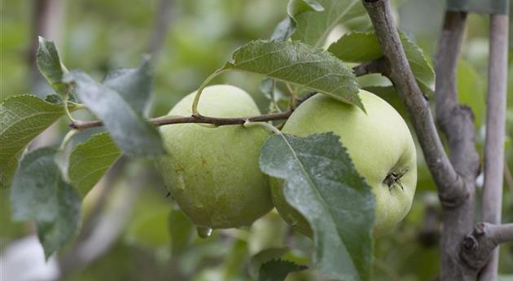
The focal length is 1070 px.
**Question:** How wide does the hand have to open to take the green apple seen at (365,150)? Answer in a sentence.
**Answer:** In reality, the green apple seen at (365,150) is 8.5 cm wide.

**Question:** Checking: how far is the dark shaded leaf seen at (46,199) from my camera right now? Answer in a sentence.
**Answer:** Along the camera's viewing axis, the dark shaded leaf seen at (46,199) is 56.0 cm out.

